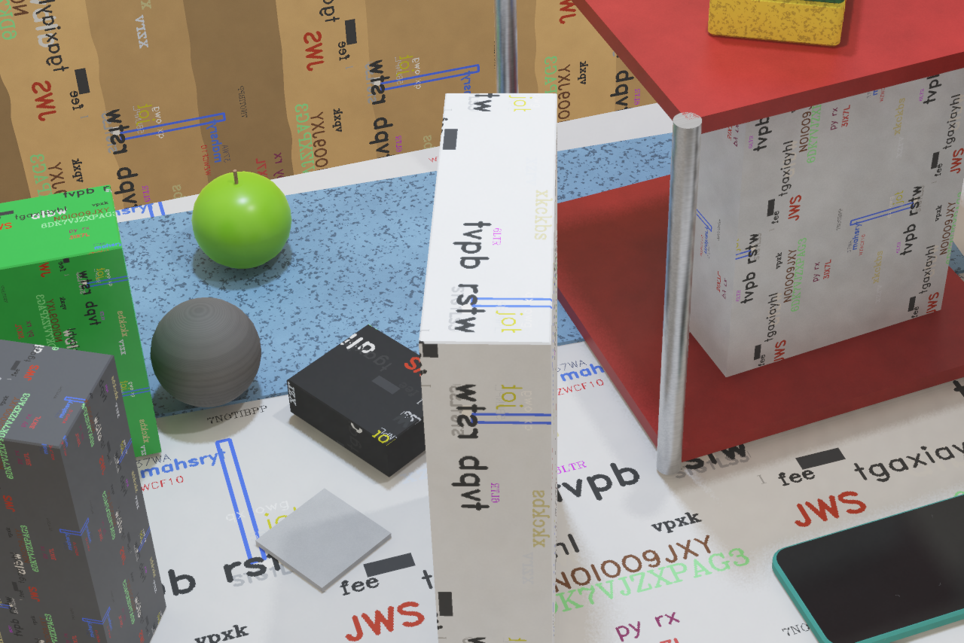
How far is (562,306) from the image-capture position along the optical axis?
1.194 meters

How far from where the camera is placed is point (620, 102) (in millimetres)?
1806

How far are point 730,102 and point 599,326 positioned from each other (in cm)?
26.1

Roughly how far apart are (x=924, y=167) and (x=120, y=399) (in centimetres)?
48.7

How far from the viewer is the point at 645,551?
1.033 m

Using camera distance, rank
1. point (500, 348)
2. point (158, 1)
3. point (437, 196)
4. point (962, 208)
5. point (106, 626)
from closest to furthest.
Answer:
point (500, 348), point (437, 196), point (106, 626), point (962, 208), point (158, 1)

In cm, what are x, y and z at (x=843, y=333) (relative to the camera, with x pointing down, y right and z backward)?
(0.7, 22.4, -113.9)

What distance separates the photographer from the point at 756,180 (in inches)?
40.52

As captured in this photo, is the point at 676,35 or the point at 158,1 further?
the point at 158,1

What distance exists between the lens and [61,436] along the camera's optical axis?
84.7 cm

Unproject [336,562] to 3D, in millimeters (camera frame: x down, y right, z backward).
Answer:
(135, -81, -1028)

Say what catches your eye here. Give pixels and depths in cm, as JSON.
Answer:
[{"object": "tile", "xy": [323, 539], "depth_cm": 104.1}, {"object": "ball", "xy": [205, 351], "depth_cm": 108.5}]

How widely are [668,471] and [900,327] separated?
192 mm

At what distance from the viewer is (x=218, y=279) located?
1.224 metres

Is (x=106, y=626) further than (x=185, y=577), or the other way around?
(x=185, y=577)

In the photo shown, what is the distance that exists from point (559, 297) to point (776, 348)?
15.1 centimetres

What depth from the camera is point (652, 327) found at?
115.9cm

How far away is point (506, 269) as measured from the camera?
793 mm
